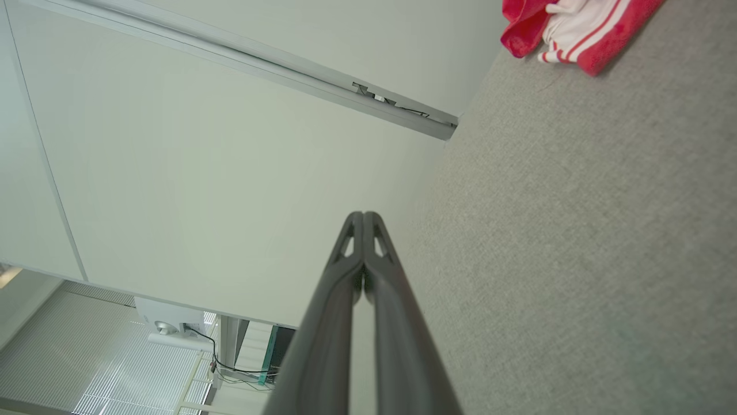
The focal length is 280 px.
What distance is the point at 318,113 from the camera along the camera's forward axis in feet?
2.171

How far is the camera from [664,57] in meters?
0.139

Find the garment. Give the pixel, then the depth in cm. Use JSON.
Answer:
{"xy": [576, 29], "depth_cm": 19.2}

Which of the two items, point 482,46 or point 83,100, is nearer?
point 482,46

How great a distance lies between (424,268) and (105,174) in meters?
0.921

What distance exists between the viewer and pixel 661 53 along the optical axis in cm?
14.1

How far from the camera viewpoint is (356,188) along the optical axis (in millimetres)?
785

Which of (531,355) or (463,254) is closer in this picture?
(531,355)

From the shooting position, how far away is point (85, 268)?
1.004 metres

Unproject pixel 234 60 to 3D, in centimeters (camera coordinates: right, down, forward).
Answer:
(-28.2, -30.2, 59.5)

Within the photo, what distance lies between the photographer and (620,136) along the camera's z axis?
15.1cm

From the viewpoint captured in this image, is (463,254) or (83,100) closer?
(463,254)

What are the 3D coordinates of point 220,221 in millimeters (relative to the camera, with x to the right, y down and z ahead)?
(-449, 58, 858)

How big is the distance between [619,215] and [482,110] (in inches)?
8.40

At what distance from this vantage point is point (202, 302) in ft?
3.641

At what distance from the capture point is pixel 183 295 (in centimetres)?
108.6

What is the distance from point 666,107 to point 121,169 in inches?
40.55

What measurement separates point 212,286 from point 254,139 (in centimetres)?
66.4
